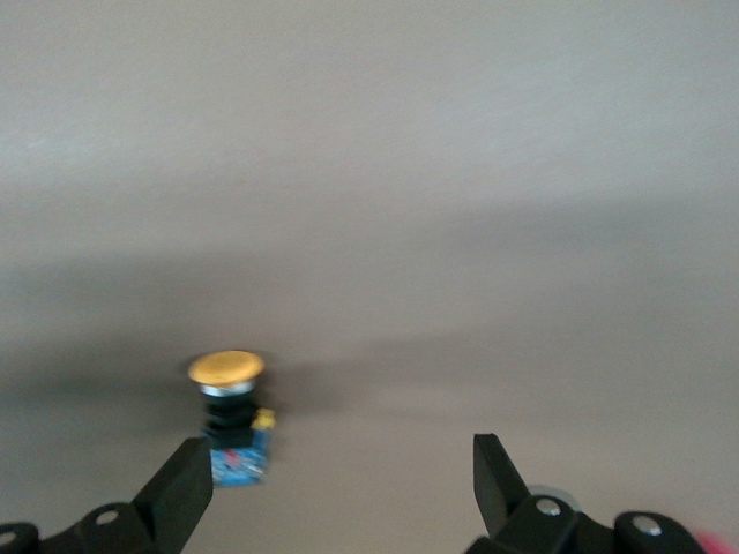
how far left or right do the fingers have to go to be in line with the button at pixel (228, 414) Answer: Left: 3.1 inches.
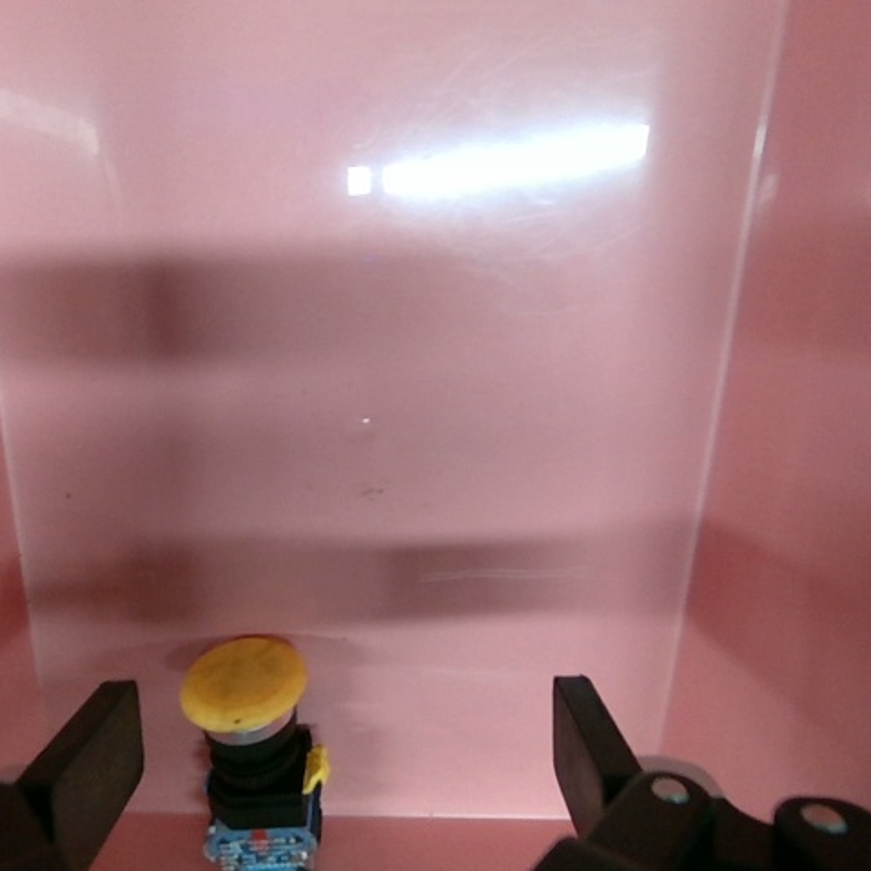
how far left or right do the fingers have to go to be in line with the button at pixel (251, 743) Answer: Left: 1.2 inches.
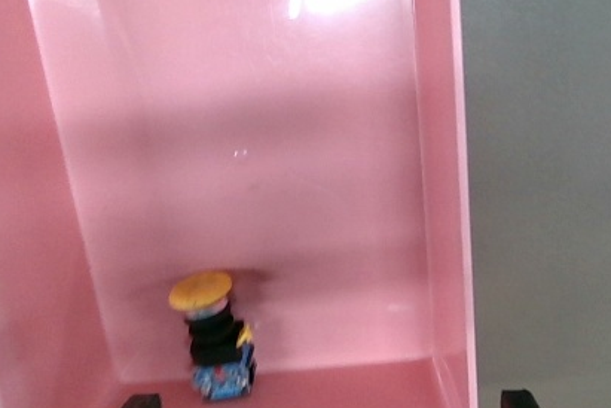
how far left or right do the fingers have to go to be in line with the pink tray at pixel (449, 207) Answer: Right: 2.0 inches.
